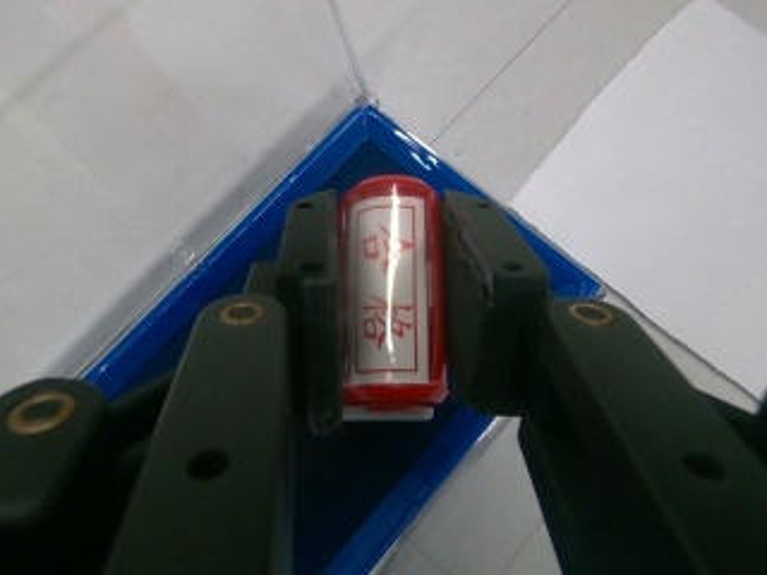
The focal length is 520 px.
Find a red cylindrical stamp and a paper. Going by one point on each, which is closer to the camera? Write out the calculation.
Red cylindrical stamp: pixel (391, 281), depth ≈ 10.4 cm
Paper: pixel (693, 192), depth ≈ 15.6 cm
Comparison: 10.4 < 15.6
Closer to the camera: red cylindrical stamp
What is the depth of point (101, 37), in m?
0.173
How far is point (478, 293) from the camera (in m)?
0.088
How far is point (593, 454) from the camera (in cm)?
6.3
